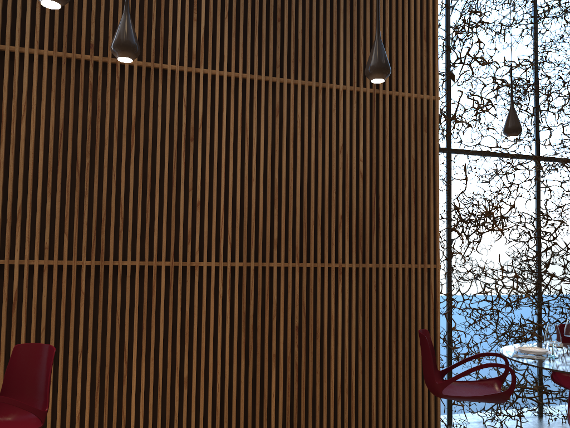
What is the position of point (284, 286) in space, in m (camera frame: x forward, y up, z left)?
(5.07, -0.61, 0.01)

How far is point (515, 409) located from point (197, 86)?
5.22 meters

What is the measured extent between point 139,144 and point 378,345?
3219 mm

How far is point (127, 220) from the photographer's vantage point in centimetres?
468

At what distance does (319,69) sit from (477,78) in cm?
232

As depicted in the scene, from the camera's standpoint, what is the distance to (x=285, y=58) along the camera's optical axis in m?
5.16

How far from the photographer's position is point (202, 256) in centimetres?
486

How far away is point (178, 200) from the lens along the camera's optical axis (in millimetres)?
4823

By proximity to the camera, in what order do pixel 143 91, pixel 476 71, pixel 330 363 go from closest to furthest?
pixel 143 91, pixel 330 363, pixel 476 71

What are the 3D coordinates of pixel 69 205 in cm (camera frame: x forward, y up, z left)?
(455, 20, 198)

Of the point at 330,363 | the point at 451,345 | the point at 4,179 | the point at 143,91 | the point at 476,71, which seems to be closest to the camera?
the point at 4,179

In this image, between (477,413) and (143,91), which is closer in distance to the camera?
(143,91)

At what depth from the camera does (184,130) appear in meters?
4.83

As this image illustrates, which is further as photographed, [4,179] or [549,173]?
[549,173]

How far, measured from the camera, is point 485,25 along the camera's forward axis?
6460mm

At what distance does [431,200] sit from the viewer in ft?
18.2

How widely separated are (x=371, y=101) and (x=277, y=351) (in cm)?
289

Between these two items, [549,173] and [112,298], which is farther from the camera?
[549,173]

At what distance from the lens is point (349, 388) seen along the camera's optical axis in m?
5.21

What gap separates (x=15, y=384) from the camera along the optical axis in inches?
156

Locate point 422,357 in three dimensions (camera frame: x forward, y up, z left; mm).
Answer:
(4882, -1287, -1363)

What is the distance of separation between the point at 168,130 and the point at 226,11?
138 centimetres

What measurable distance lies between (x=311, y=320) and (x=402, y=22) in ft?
11.5
